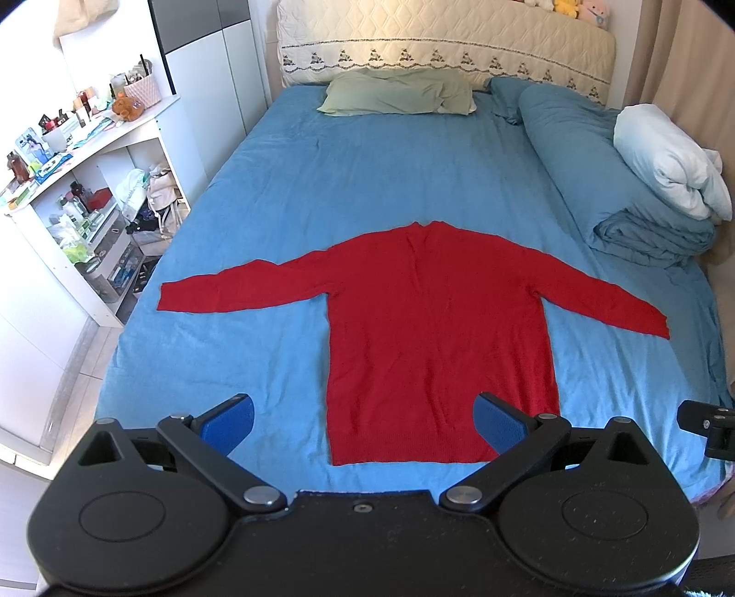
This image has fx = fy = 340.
Determine whether the red sweater at (x=437, y=331) is located at a distance greater than 0.37 metres from the camera. (yes/no)
yes
In the actual world, pixel (x=387, y=216) is how far from pixel (x=431, y=154)?
0.375 metres
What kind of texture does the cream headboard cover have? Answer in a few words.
A quilted, stitched texture
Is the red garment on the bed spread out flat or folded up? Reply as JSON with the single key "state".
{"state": "spread out flat"}
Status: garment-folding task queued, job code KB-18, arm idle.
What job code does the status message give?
Job code KB-18
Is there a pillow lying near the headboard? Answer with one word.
Yes
Give an estimate of the distance between pixel (x=498, y=212) and the red sweater at (x=437, y=331).
0.441 metres
